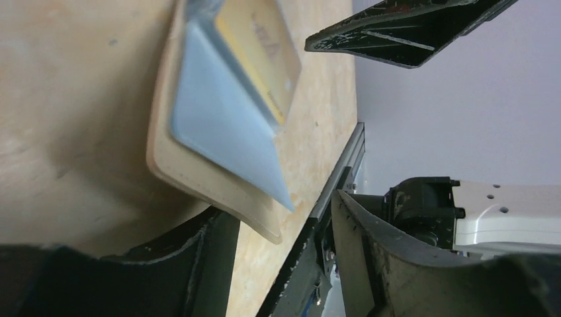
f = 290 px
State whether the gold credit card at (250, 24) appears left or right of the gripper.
Left.
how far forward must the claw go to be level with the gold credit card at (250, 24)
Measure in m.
About 0.065 meters.
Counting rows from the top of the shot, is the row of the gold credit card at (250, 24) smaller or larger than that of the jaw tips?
Smaller.
